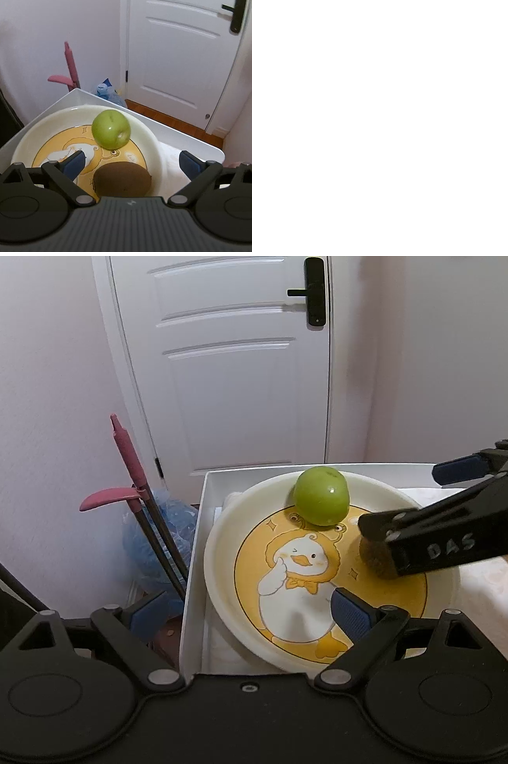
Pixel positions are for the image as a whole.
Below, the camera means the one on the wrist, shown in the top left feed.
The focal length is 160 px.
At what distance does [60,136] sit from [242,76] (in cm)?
104.8

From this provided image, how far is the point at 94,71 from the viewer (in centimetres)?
102.1

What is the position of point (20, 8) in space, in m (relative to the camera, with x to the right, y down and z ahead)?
(-0.419, -0.446, 0.395)

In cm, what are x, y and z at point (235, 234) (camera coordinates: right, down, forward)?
(3.4, 3.6, 3.4)

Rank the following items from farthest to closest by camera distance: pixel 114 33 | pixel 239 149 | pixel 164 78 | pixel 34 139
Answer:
pixel 164 78, pixel 114 33, pixel 239 149, pixel 34 139

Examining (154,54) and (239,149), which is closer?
(239,149)

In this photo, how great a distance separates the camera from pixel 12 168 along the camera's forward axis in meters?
0.076

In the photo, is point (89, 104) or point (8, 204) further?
point (89, 104)

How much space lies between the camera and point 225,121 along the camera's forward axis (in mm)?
1071

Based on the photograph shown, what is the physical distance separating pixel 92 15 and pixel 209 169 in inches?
37.88

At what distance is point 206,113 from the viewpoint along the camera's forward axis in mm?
1126

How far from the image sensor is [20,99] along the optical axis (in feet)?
2.022

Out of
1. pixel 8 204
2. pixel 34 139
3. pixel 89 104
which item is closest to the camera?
pixel 8 204

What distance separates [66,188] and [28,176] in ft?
0.085

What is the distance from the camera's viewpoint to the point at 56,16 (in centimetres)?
56.5

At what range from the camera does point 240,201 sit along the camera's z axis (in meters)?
0.048

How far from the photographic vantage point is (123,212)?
53mm

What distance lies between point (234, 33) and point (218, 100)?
491mm

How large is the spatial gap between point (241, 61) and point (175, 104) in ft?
2.053

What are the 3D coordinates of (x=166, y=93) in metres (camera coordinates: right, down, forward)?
(0.315, -0.252, 1.206)

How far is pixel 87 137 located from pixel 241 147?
2.859 ft

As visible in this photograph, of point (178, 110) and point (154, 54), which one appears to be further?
point (178, 110)

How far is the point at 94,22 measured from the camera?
2.581 feet
